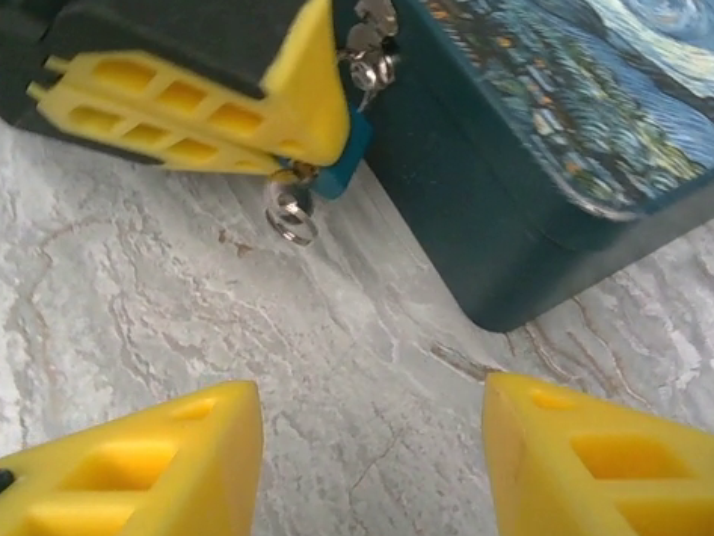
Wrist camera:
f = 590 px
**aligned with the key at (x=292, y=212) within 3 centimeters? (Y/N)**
Y

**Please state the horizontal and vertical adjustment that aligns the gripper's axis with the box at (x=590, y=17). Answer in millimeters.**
59 millimeters to the right; 45 millimeters up

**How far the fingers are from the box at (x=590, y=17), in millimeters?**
About 117 millimeters

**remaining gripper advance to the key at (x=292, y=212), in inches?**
About 2.2 inches

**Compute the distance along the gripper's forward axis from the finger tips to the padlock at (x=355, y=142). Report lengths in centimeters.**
About 7.7 centimeters

